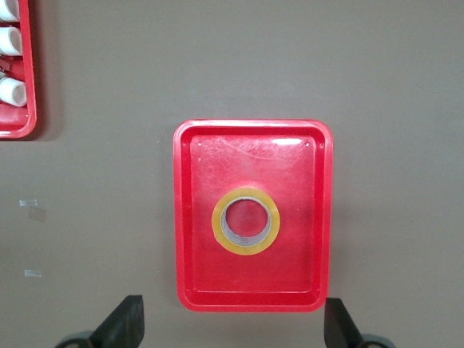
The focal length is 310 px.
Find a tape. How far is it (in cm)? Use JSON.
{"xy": [240, 245], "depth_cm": 50.7}
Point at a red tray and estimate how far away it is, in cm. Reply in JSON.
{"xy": [265, 167], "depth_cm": 54.3}
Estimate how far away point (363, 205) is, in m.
0.550
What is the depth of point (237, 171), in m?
0.544
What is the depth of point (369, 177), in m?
0.545
